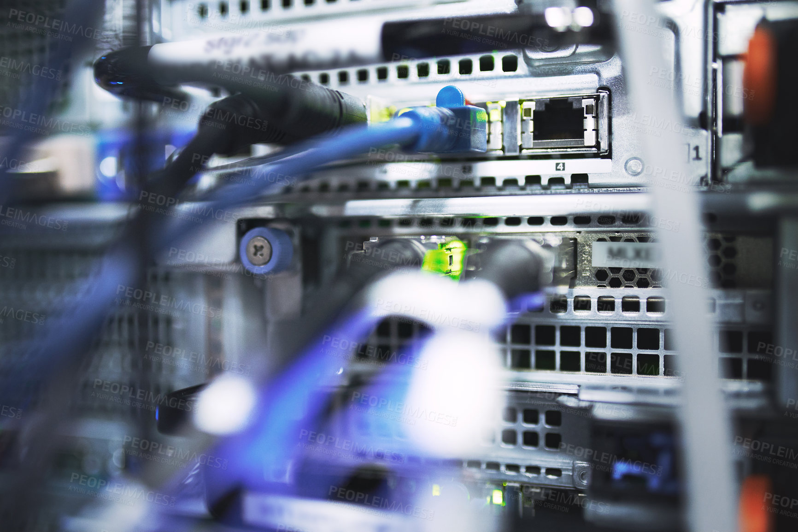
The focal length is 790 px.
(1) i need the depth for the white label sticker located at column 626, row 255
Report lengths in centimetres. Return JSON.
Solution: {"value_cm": 18}
